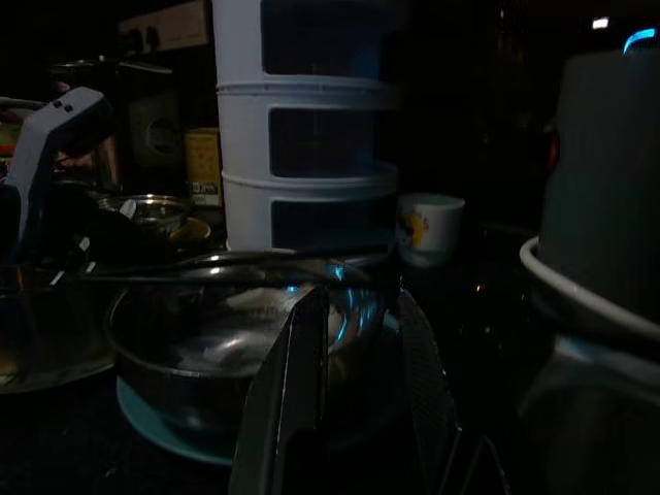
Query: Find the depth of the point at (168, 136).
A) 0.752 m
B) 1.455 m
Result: A
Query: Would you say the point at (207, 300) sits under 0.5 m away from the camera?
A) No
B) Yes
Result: B
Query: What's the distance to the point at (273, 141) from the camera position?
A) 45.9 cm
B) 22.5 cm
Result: A
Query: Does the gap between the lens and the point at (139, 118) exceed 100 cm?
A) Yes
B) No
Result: B
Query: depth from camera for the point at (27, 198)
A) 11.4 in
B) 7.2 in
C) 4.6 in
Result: A
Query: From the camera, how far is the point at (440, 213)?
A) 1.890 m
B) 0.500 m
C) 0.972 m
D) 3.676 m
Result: B
